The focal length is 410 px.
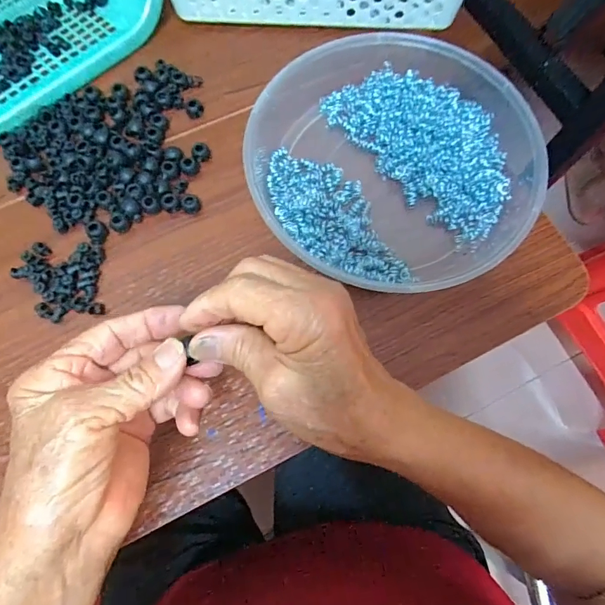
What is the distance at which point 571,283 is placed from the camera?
1.073ft

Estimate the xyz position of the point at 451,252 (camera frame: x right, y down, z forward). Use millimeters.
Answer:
(121, -41, 335)

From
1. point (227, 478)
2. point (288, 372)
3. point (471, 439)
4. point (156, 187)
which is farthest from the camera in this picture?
point (156, 187)

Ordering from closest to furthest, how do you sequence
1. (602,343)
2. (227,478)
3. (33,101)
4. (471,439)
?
(471,439), (227,478), (33,101), (602,343)

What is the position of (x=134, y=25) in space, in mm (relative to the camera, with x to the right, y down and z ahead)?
(-162, -266, 395)

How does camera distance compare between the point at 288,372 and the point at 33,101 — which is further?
the point at 33,101

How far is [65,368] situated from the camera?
19.9cm

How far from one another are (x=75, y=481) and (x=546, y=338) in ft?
3.17

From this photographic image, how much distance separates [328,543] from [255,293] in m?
0.34

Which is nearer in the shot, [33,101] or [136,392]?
[136,392]

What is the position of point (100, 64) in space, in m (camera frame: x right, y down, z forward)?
(-0.193, -0.227, 0.391)

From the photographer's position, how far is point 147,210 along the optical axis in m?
0.34

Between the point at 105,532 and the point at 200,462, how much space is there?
0.340 ft

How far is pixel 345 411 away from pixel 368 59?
0.36 metres

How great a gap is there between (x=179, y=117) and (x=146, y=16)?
0.11m

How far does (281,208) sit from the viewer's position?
0.33 metres

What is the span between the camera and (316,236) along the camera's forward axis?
0.32 meters

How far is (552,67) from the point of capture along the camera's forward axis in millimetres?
443

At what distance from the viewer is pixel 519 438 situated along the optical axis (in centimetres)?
100.5

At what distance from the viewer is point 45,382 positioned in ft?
0.63

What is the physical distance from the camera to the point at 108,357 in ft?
0.71

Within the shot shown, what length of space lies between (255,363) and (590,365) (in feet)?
2.77

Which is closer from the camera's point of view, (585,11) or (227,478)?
(227,478)
